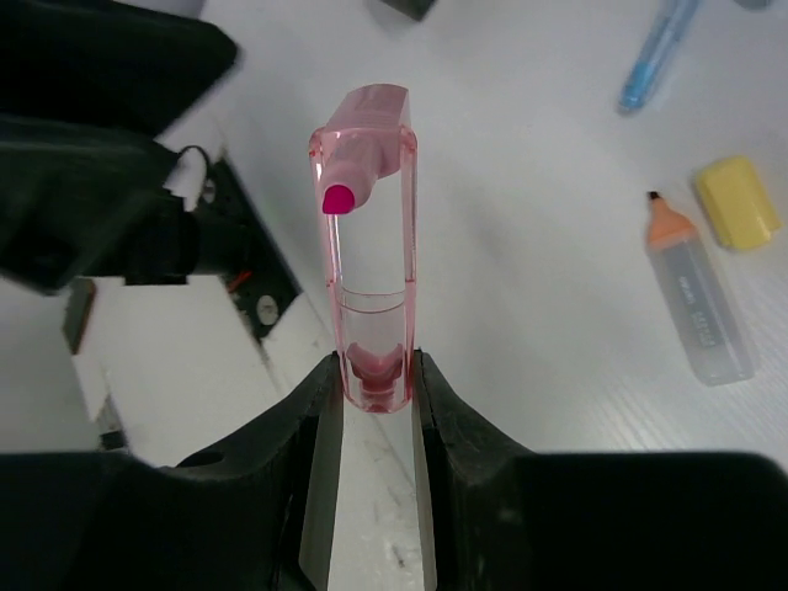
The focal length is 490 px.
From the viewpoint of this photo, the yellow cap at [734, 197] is 22 cm away.
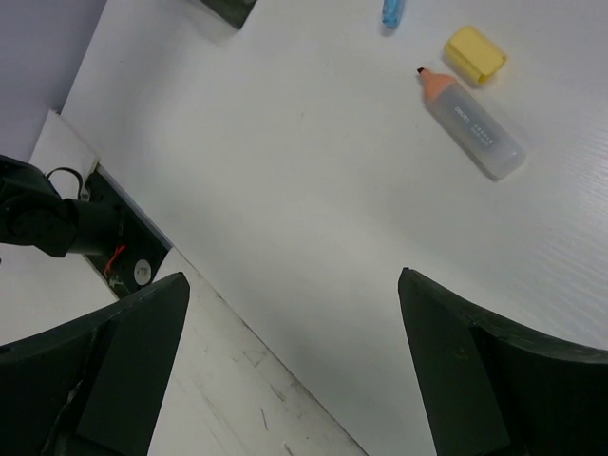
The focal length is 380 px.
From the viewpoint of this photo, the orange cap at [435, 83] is 27 cm away.
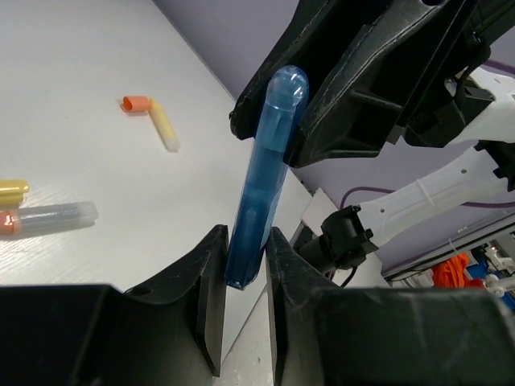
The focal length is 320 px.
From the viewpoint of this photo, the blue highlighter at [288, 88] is 9 cm away.
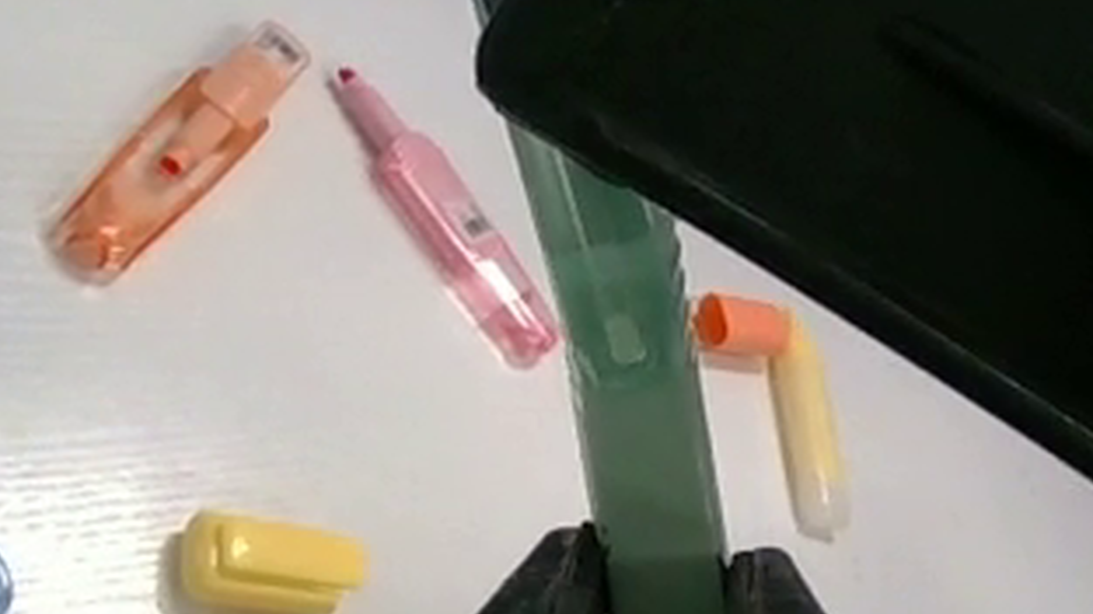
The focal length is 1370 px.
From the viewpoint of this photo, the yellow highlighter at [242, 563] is 34 cm away.
